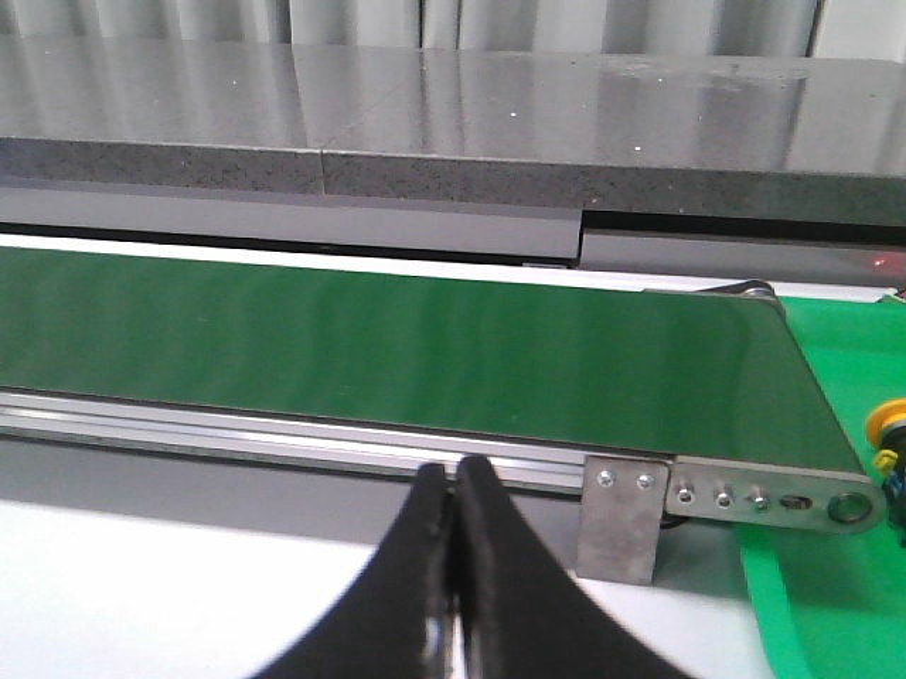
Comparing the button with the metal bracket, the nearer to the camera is the metal bracket.
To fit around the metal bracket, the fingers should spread 33 mm.
